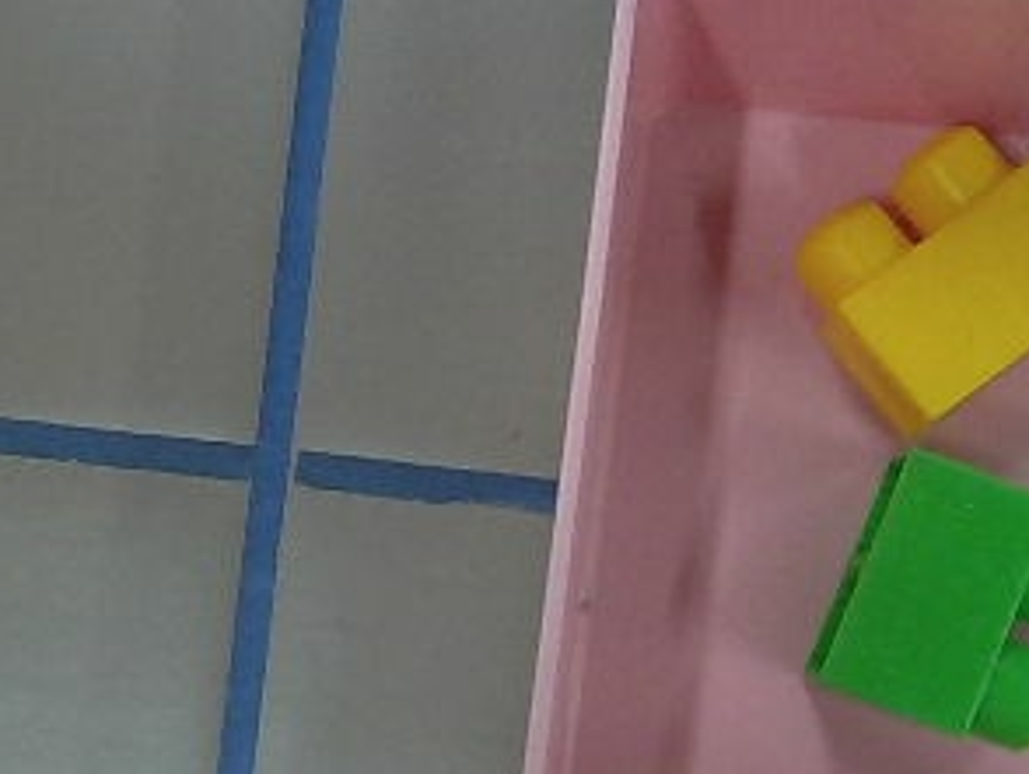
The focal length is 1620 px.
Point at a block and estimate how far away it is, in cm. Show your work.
Position in the image: (960, 558)
Edges: (921, 721), (1014, 487)
Size in pixels = √((1014 − 921)² + (721 − 487)²) = 252 px
Real size ≈ 6.1 cm
Depth = focal length × real size ÷ size in pixels = 1620 × 6.1 ÷ 252 = 39.2 cm
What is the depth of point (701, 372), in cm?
43.4
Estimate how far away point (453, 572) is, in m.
0.44
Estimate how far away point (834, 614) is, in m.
0.41
